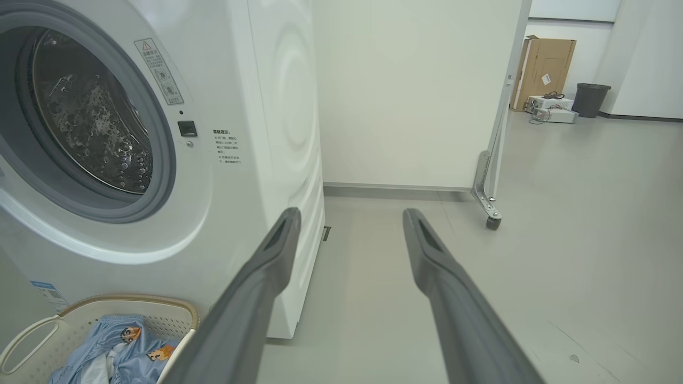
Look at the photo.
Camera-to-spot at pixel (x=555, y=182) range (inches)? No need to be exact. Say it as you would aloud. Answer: forty-seven inches
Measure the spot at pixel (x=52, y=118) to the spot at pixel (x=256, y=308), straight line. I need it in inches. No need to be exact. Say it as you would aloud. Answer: twenty-seven inches
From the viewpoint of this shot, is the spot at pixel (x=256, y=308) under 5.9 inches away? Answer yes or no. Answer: yes
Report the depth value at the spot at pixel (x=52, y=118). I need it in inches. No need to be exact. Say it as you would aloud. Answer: eighteen inches
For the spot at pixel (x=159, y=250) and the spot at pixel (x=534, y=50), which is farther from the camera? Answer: the spot at pixel (x=534, y=50)
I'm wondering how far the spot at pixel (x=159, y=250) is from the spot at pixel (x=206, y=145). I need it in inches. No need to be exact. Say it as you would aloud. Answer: nine inches
